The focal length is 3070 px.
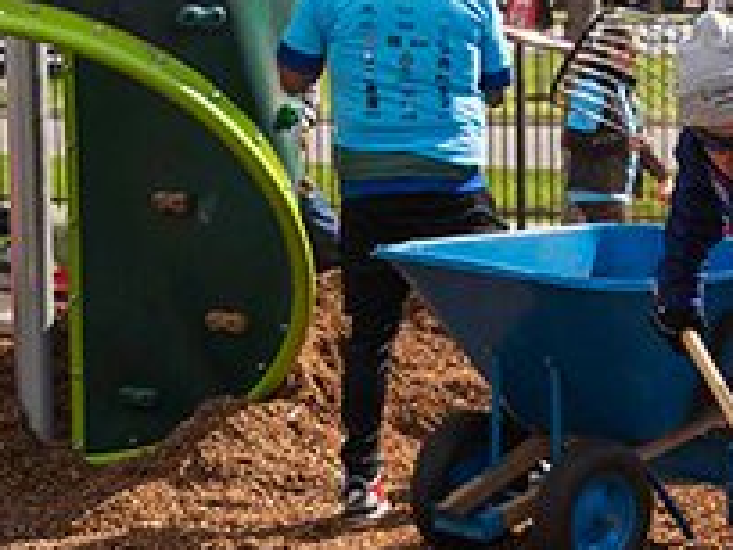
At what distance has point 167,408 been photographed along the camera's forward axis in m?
8.82

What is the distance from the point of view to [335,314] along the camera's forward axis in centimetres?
942

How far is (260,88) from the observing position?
8.88m

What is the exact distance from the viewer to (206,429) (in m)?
8.52

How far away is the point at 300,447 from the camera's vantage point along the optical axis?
855 cm

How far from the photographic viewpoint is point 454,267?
23.3 ft

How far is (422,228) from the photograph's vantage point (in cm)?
808

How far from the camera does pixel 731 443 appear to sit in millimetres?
7326
